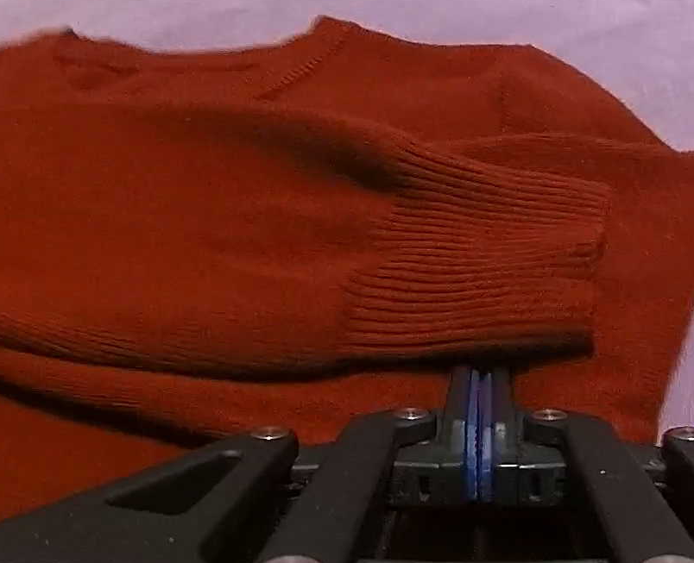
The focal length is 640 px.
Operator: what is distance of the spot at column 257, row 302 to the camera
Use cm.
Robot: That's 18.2 cm.
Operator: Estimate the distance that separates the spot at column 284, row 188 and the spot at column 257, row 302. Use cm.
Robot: About 5.5 cm.
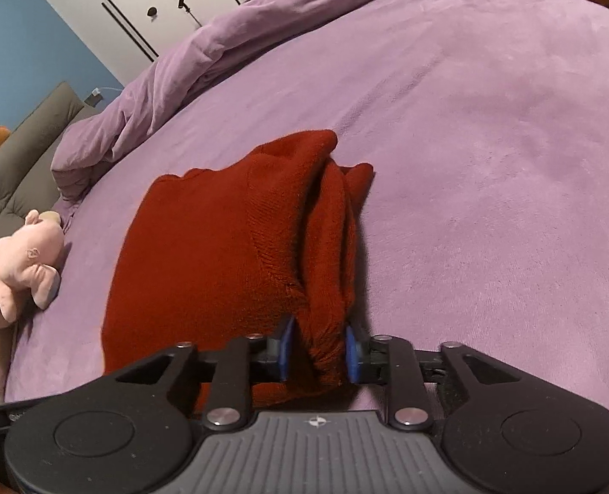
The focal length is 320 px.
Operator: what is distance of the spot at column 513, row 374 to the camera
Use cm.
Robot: That's 6.4 cm.
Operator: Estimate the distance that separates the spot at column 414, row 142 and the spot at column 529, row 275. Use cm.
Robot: About 14.9 cm.
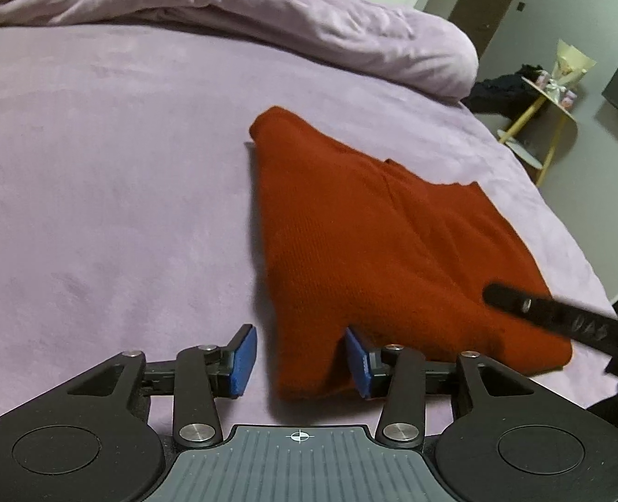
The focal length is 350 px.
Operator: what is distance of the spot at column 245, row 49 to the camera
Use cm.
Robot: That's 58.7 cm.
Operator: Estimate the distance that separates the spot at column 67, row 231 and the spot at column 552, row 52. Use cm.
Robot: About 289.1 cm.
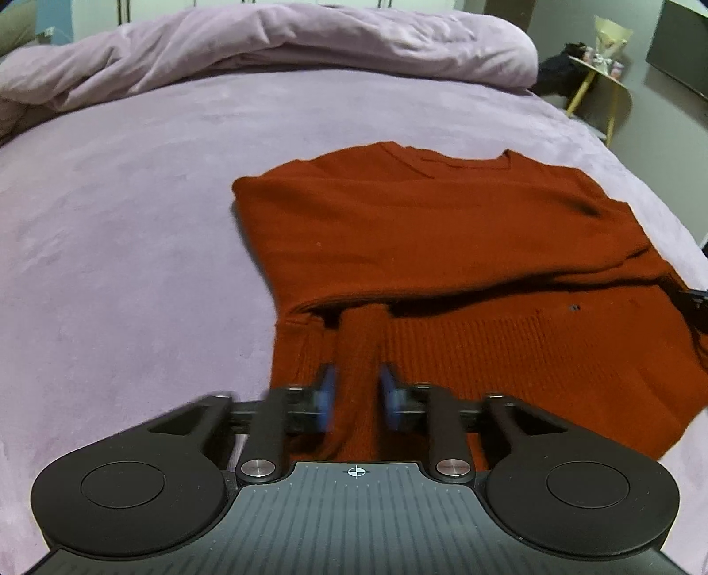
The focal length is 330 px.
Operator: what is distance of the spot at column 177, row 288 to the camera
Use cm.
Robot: That's 20.3 cm.
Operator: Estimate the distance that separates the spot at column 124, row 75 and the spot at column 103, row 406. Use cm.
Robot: About 74.9 cm.
